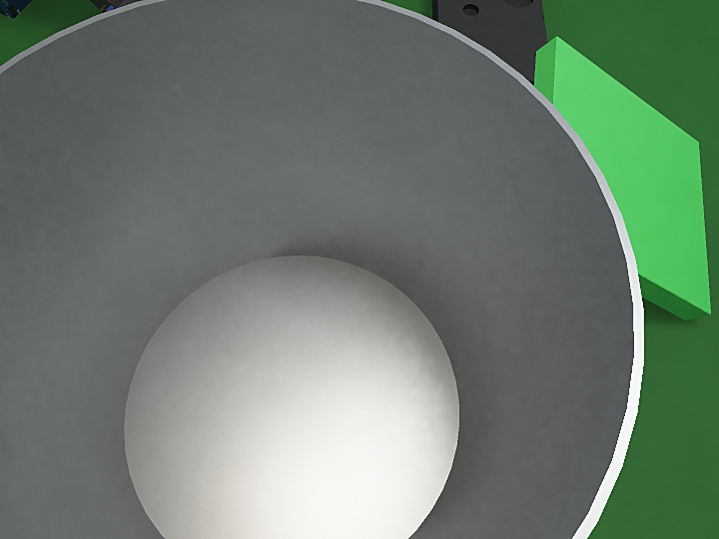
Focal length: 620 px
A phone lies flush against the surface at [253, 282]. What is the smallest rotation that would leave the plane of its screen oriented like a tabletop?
around 0°
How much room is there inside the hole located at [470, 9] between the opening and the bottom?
around 0.4 centimeters
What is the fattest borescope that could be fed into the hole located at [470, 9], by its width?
around 1.2 centimeters
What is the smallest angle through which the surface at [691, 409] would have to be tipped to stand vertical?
around 90°
